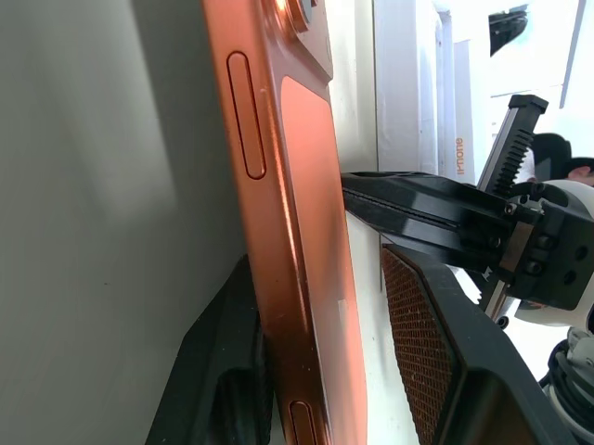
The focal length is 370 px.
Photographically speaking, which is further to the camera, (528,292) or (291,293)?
(528,292)

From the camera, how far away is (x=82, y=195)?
0.064 metres

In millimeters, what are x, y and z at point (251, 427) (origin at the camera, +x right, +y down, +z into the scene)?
(-8, 36, 64)

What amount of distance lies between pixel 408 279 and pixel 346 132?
0.282 ft

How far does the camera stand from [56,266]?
0.201 ft

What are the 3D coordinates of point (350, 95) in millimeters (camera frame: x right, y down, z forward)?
(22, -54, 153)

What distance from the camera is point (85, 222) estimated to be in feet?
0.211

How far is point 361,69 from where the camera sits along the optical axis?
6.50 inches

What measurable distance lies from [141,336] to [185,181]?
0.109 feet

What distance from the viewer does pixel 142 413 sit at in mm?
72

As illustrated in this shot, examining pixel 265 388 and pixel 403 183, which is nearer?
pixel 265 388

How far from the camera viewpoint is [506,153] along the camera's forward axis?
0.156 m

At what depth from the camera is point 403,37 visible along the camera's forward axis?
178 millimetres

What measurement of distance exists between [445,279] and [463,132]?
0.768 ft

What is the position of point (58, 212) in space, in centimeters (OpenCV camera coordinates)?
(-4.0, -0.2, 6.1)

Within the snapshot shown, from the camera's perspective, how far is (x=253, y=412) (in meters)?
0.062

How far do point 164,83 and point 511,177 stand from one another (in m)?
0.145

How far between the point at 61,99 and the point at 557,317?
18.1 centimetres

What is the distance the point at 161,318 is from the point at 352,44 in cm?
13.5

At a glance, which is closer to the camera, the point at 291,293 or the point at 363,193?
the point at 291,293

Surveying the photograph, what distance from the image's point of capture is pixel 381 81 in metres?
0.182
